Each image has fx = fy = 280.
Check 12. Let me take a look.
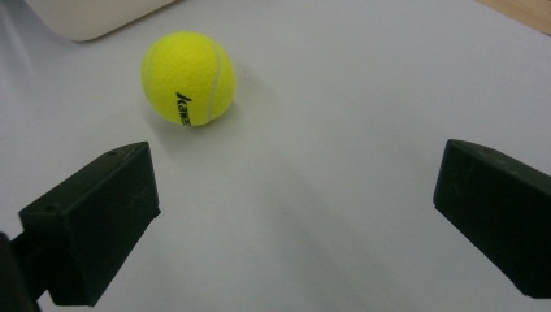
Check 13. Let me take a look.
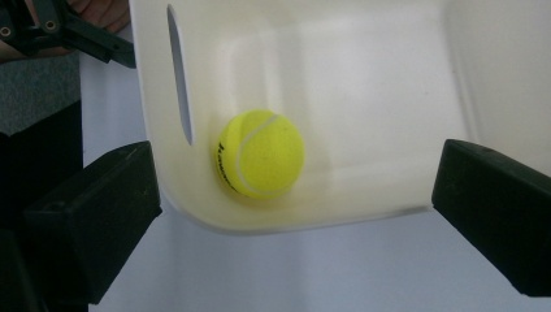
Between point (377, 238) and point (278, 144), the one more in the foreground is point (278, 144).
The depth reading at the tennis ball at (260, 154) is 20.1 cm.
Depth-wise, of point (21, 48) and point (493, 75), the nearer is point (21, 48).
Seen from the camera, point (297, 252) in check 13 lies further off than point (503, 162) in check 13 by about 17.2 cm.
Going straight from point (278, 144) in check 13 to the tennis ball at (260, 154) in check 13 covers 1.5 cm.
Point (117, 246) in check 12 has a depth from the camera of 7.0 cm.
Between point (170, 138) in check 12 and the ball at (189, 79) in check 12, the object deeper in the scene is point (170, 138) in check 12.
